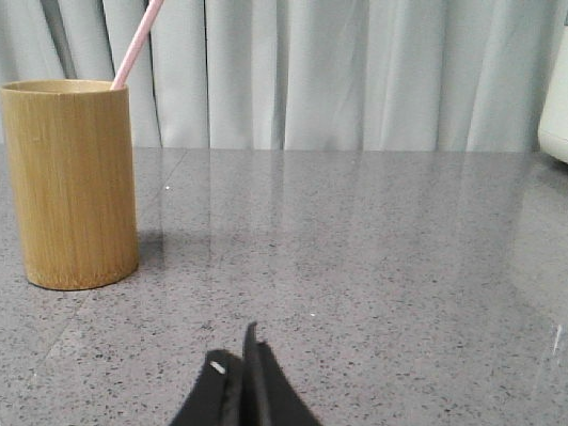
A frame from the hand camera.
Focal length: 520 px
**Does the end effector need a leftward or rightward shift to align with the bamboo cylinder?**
left

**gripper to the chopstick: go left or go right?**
left

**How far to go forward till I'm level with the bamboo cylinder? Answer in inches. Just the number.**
8.9

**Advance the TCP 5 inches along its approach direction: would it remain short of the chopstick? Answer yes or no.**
Yes.

